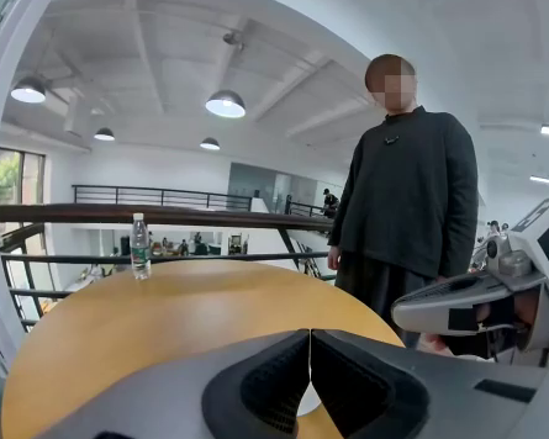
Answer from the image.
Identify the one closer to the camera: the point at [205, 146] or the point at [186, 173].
The point at [205, 146].

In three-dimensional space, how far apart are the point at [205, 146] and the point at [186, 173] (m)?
1.27 meters.

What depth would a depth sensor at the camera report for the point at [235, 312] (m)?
0.49 meters.

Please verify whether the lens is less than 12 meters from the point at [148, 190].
Yes.

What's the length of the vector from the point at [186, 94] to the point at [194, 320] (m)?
5.45 meters.

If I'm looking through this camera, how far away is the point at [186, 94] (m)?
4.18 meters.

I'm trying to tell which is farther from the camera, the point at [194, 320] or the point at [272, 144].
The point at [272, 144].

